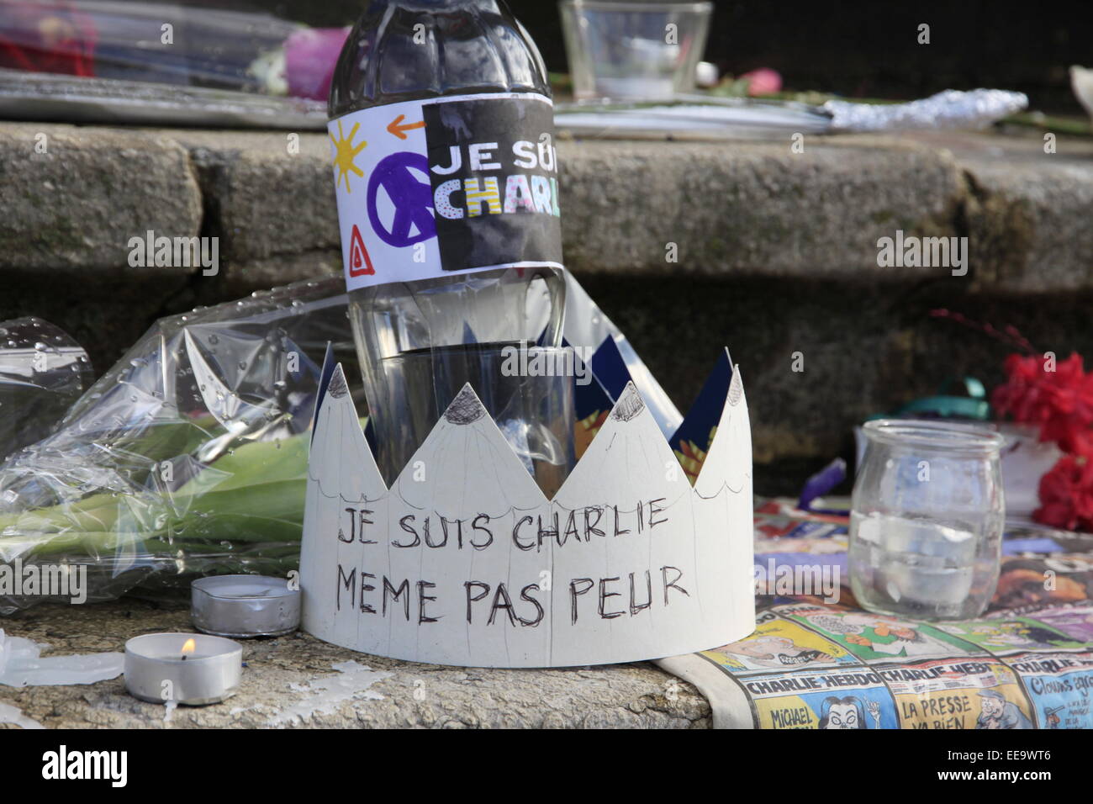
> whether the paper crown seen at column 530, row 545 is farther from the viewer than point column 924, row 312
no
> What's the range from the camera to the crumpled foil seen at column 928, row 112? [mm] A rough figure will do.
807 millimetres
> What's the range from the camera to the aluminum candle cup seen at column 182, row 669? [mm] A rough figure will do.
509 millimetres
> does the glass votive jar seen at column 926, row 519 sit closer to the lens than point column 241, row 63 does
yes
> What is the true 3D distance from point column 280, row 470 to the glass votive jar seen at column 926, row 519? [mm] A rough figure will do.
246 millimetres
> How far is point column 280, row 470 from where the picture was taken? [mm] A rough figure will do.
611 millimetres
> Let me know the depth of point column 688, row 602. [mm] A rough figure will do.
548 millimetres
